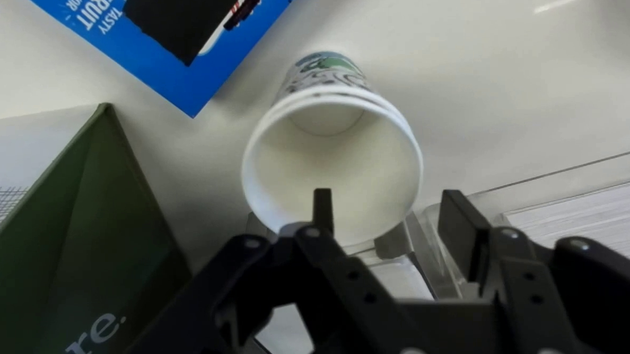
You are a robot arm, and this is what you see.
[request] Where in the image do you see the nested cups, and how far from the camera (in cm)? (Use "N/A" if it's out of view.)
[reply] (332,157), 27.0 cm
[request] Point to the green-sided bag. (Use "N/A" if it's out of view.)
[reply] (89,237)
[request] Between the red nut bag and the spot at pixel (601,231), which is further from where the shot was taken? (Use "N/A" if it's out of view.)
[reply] N/A
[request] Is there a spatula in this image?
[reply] nope
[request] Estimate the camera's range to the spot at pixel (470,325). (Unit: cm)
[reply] The picture puts the spot at pixel (470,325) at a depth of 8.8 cm.
